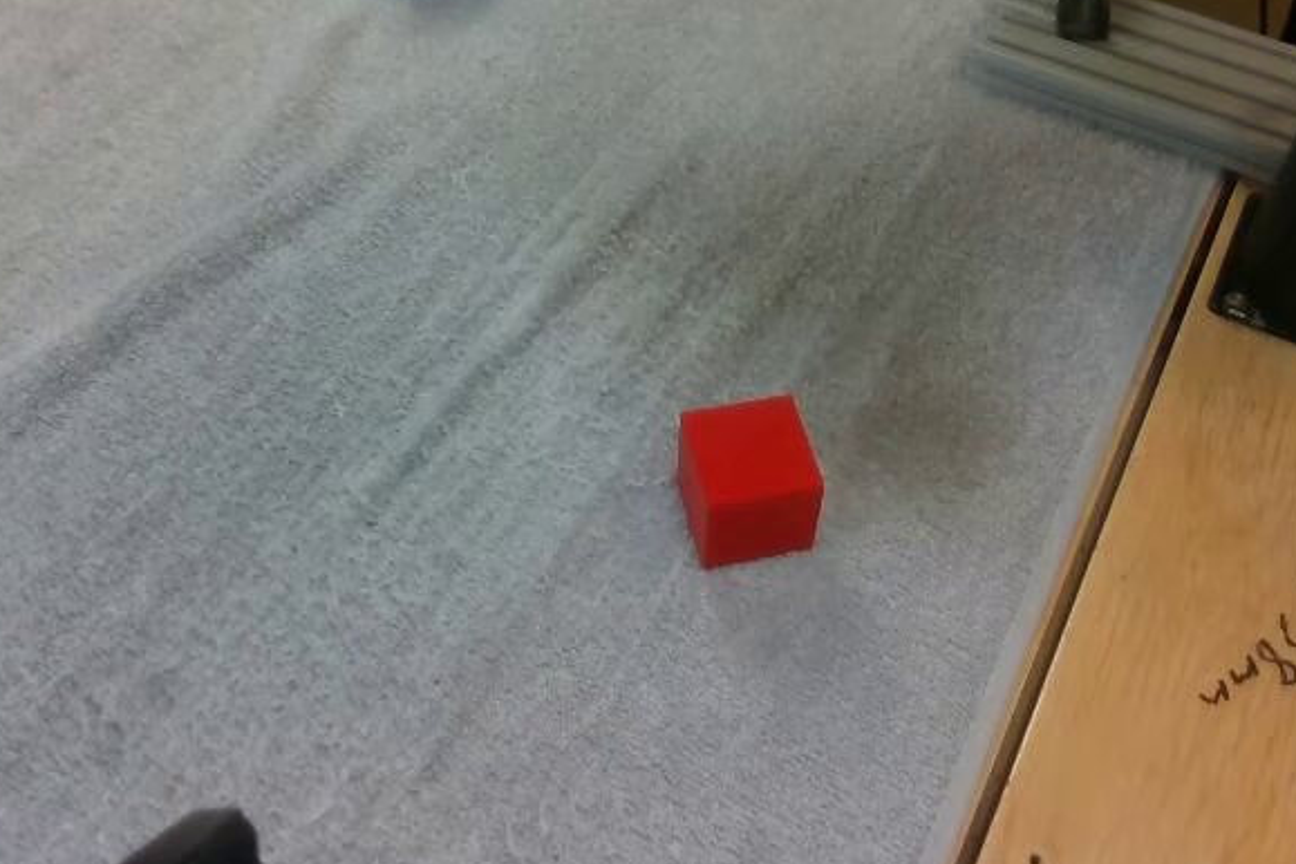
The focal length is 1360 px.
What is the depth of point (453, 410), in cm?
47.2
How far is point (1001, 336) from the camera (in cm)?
51.4
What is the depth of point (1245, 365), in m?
0.507
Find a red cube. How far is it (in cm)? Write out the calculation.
Location: (750, 477)
Edge pixels: (736, 407), (765, 556)
Size in the image = √((765 − 736)² + (556 − 407)²) = 152 px
Actual size ≈ 5.0 cm
Depth = focal length × actual size / size in the image = 1360 × 5.0 / 152 = 44.7 cm
